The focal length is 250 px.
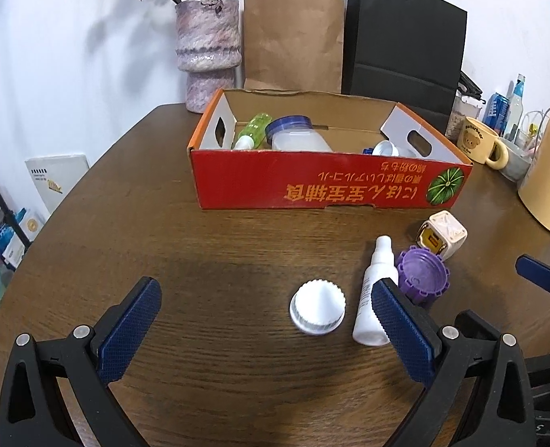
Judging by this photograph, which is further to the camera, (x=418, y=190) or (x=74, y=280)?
(x=418, y=190)

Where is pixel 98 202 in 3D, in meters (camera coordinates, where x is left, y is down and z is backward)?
(0.215, -0.022, -0.247)

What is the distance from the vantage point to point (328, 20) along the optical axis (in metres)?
0.351

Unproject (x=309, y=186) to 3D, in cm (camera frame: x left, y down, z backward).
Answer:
(-3.3, -3.5, -23.4)

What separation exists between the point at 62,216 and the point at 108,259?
0.118 meters

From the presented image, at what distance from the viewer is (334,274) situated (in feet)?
0.661

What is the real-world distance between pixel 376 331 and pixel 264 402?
8.3cm

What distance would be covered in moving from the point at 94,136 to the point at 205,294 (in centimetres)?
71.1

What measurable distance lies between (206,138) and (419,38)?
446 mm

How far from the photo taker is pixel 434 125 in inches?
17.11

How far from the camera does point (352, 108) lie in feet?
1.285

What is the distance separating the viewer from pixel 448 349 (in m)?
0.056

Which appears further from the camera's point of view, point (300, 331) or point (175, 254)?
point (175, 254)

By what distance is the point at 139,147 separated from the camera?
34.7 cm

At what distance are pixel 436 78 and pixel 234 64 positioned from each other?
1.352 feet

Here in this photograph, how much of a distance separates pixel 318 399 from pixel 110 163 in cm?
38.9

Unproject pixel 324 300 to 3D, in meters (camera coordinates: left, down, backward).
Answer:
(-0.035, 0.054, -0.165)

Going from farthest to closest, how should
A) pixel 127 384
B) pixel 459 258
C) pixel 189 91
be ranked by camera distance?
pixel 189 91 → pixel 459 258 → pixel 127 384

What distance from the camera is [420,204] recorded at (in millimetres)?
266

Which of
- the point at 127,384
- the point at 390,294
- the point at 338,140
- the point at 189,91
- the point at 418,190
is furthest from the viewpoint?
the point at 189,91

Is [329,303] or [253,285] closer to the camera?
[329,303]

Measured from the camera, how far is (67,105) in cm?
49.4

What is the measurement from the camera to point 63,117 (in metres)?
0.519
